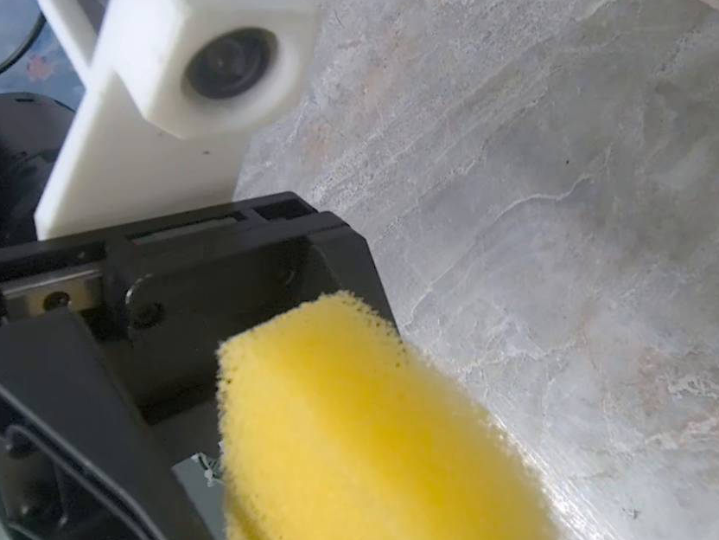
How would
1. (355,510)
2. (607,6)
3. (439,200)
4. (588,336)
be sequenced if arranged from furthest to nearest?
(439,200) → (607,6) → (588,336) → (355,510)

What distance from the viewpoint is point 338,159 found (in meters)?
0.52

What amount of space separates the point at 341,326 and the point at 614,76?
32.1cm

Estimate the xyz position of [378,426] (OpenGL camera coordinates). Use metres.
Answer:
(0.004, -0.024, -0.094)

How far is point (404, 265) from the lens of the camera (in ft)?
1.47

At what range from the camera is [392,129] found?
0.48 meters

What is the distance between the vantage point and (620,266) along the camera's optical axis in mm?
331

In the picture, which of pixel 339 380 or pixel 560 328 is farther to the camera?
pixel 560 328

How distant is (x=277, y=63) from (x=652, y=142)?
0.28 metres

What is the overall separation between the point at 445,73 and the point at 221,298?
334mm

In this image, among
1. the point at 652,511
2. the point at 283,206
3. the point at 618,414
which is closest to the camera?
the point at 283,206

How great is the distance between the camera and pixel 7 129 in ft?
0.72

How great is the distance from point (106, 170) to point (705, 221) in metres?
0.29

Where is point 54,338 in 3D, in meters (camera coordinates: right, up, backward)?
(-0.064, -0.015, -0.140)

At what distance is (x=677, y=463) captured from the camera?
0.29 m

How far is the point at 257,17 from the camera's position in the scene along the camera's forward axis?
4.92 inches

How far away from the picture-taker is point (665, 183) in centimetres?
32.1

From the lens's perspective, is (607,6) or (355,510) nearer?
(355,510)

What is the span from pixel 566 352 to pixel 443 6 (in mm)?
277

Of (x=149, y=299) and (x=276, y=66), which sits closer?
(x=276, y=66)

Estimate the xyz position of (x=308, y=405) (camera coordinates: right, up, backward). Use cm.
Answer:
(-0.8, -2.1, -9.9)

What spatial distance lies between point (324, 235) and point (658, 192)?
23.6cm

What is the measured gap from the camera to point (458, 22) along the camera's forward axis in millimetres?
454
